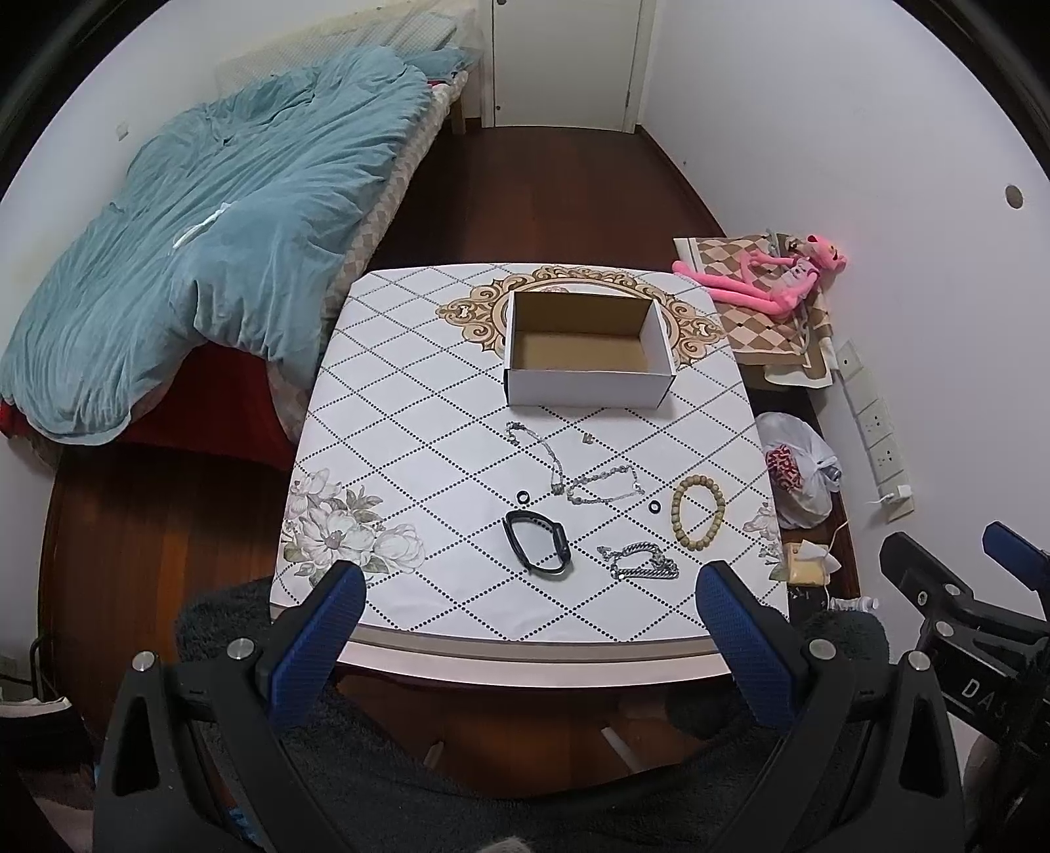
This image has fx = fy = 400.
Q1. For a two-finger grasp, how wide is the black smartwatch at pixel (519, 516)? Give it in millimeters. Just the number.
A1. 54

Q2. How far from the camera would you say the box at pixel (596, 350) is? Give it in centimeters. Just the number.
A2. 50.2

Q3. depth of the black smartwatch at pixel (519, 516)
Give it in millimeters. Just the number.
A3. 404

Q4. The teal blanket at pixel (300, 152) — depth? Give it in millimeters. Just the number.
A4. 590

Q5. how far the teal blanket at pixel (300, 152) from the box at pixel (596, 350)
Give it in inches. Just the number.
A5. 30.5

